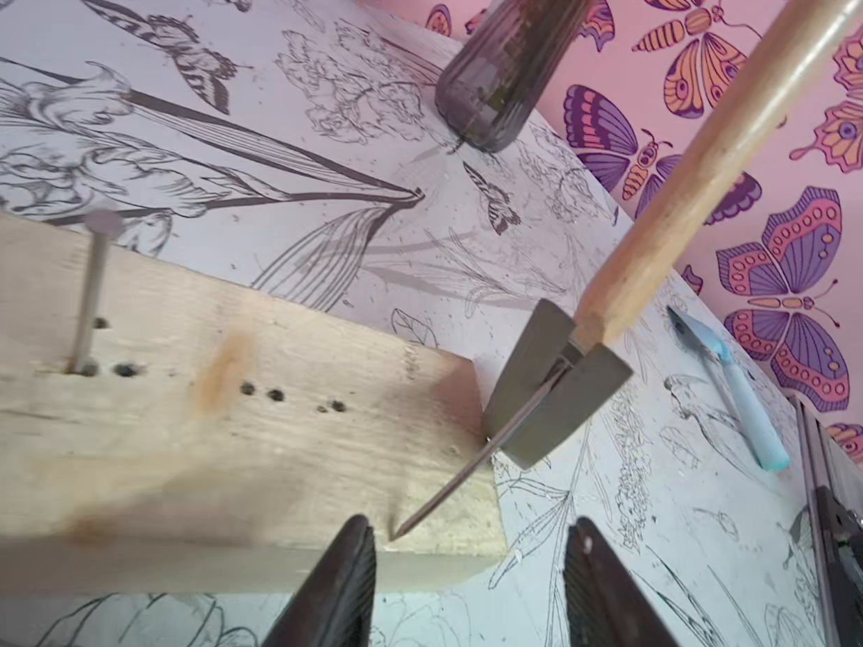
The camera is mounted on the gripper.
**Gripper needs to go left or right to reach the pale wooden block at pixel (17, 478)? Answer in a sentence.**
Relative to my fingers, the pale wooden block at pixel (17, 478) is on my left.

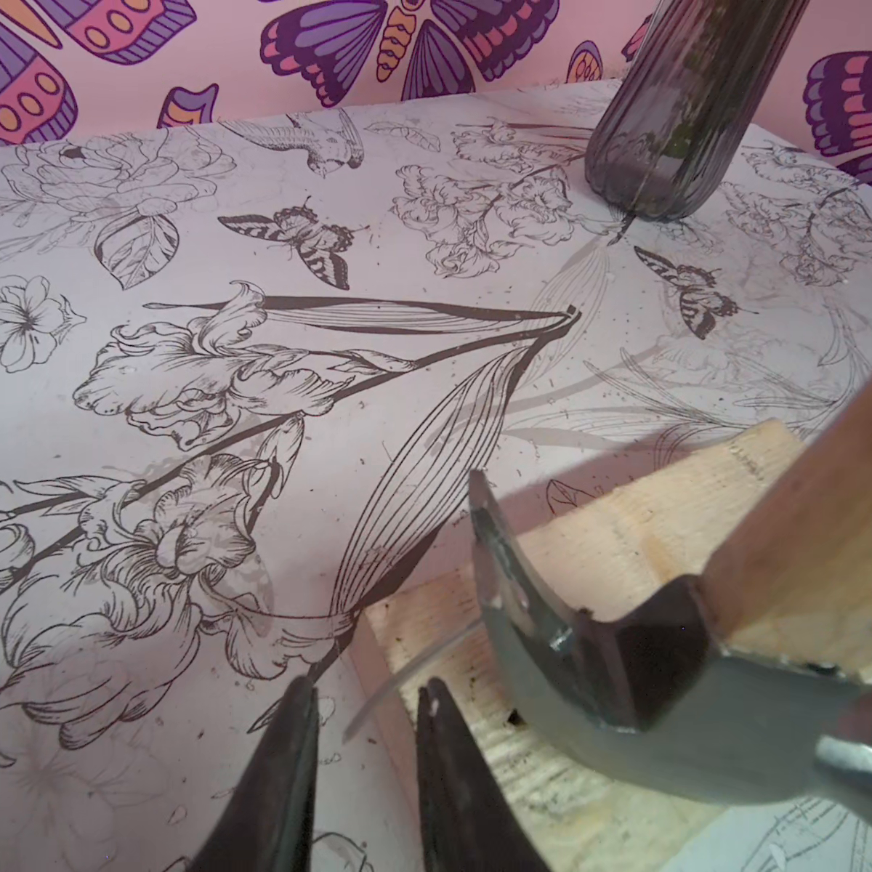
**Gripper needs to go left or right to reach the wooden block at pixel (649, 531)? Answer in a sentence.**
Relative to my fingers, the wooden block at pixel (649, 531) is on my right.

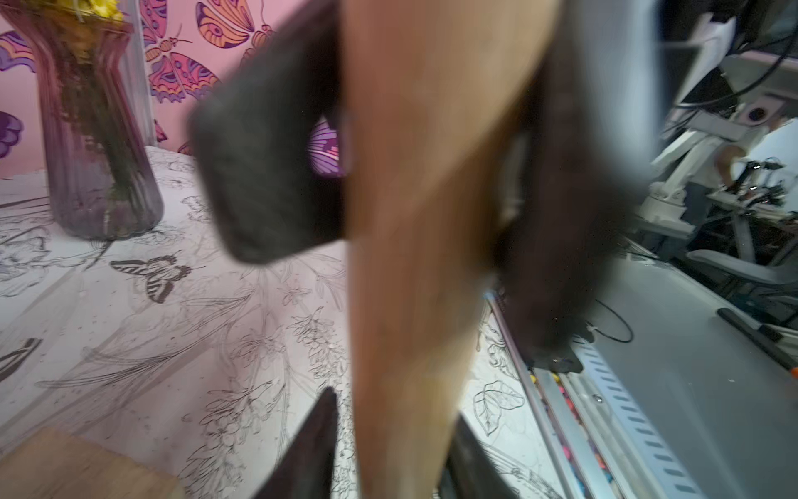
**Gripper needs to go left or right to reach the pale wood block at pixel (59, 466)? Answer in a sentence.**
Relative to my fingers, the pale wood block at pixel (59, 466) is on my left.

